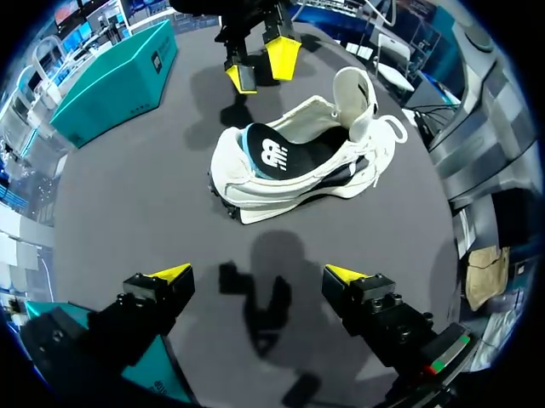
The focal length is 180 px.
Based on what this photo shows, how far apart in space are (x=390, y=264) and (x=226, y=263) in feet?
0.801

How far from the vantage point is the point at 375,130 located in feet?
0.687

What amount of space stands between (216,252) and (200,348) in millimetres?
149

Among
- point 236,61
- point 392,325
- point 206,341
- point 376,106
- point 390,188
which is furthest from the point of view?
point 390,188

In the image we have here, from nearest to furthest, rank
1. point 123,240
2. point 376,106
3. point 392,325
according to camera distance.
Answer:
1. point 392,325
2. point 376,106
3. point 123,240

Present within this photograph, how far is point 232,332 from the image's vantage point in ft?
0.618

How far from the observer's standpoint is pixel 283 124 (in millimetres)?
182

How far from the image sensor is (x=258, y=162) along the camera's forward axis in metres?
0.151

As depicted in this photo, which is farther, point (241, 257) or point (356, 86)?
point (241, 257)

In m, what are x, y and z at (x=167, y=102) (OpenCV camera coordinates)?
(-0.218, -0.221, 0.304)

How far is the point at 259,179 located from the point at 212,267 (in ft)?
0.444

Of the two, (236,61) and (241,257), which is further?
(241,257)

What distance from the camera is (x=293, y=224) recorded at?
237 mm

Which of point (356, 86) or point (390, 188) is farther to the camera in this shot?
point (390, 188)

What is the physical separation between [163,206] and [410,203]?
0.414 m

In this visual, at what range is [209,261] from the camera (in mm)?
217

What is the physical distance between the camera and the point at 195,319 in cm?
19.1

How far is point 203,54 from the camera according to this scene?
1.233 ft

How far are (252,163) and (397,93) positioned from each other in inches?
87.30

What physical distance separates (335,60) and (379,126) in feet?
1.199

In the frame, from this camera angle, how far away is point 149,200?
23.8cm

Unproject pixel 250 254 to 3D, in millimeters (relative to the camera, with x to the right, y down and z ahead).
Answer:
(-21, 65, 223)

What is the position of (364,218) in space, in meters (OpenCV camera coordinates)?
(0.147, 0.022, 0.243)
